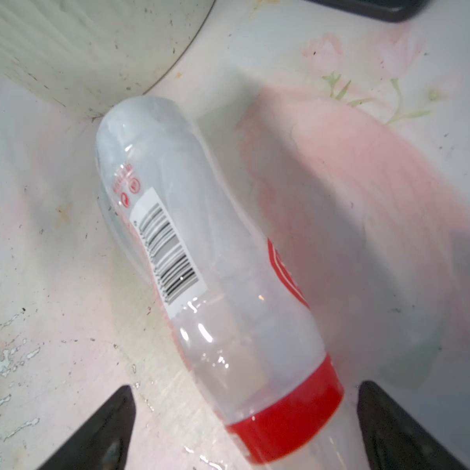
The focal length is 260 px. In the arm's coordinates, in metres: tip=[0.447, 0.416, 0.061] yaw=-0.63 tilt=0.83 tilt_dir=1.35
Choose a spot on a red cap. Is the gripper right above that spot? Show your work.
Red cap: pixel (291, 415)
Where the gripper would land: (240, 397)
Offset right in the picture ≈ 0.019 m
Offset up in the picture ≈ -0.002 m
Picture right, in the arm's axes = (cos(yaw), sin(yaw)) = (cos(-0.63), sin(-0.63)) = (0.808, -0.589)
Picture up, in the arm's axes = (-sin(yaw), cos(yaw)) = (0.589, 0.808)
Move = offset right × picture right + offset up × picture up = 0.019 × (0.808, -0.589) + (-0.002) × (0.589, 0.808) = (0.014, -0.013) m
Goal = tip + move = (0.447, 0.416) + (0.014, -0.013) = (0.461, 0.403) m
Length of the move = √(0.014² + (-0.013)²) = 0.019 m
Lined up (within 0.02 m)? 0.019 < 0.02, so yes
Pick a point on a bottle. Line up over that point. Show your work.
Bottle: pixel (206, 264)
Where the gripper would land: (240, 397)
Offset right in the picture ≈ -0.005 m
Offset up in the picture ≈ 0.043 m
Picture right, in the arm's axes = (cos(yaw), sin(yaw)) = (cos(-0.63), sin(-0.63)) = (0.808, -0.589)
Picture up, in the arm's axes = (-sin(yaw), cos(yaw)) = (0.589, 0.808)
Move = offset right × picture right + offset up × picture up = -0.005 × (0.808, -0.589) + 0.043 × (0.589, 0.808) = (0.021, 0.038) m
Goal = tip + move = (0.447, 0.416) + (0.021, 0.038) = (0.468, 0.454) m
Length of the move = √(0.021² + 0.038²) = 0.043 m
Lined up before the move (within 0.02 m)? 0.043 ≥ 0.02, so no
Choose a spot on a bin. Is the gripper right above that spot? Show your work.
Bin: pixel (84, 49)
Where the gripper would land: (240, 397)
Offset right in the picture ≈ -0.103 m
Offset up in the picture ≈ 0.186 m
Picture right, in the arm's axes = (cos(yaw), sin(yaw)) = (cos(-0.63), sin(-0.63)) = (0.808, -0.589)
Picture up, in the arm's axes = (-sin(yaw), cos(yaw)) = (0.589, 0.808)
Move = offset right × picture right + offset up × picture up = -0.103 × (0.808, -0.589) + 0.186 × (0.589, 0.808) = (0.026, 0.211) m
Goal = tip + move = (0.447, 0.416) + (0.026, 0.211) = (0.473, 0.627) m
Length of the move = √(0.026² + 0.211²) = 0.213 m
Lined up (within 0.02 m)? 0.213 ≥ 0.02, so no
